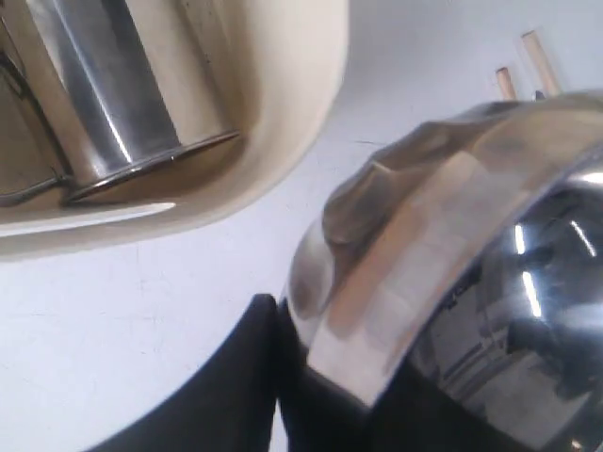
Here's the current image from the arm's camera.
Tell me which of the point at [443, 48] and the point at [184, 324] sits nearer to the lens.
the point at [184, 324]
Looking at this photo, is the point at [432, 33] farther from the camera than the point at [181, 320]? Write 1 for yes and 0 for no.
1
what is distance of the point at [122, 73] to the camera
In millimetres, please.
171mm
